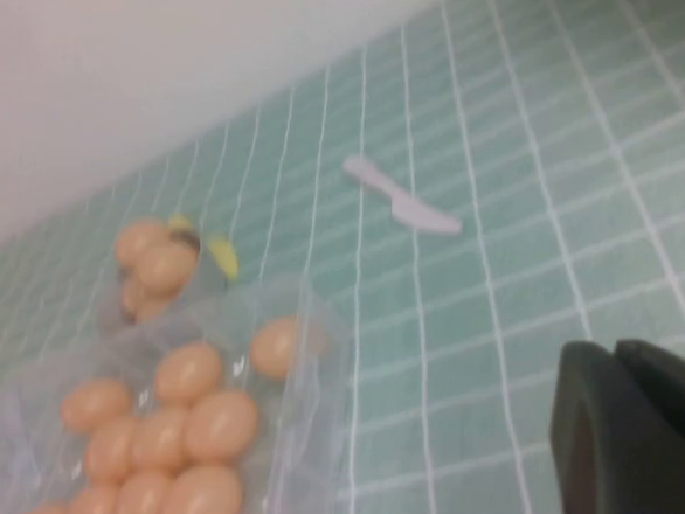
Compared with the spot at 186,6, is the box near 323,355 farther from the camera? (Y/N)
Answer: N
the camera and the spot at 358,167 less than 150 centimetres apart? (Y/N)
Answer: Y
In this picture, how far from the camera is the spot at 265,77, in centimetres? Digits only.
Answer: 81
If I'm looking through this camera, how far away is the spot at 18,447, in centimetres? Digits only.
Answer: 58
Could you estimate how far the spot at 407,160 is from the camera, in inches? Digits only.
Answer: 22
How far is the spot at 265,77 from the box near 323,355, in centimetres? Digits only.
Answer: 47
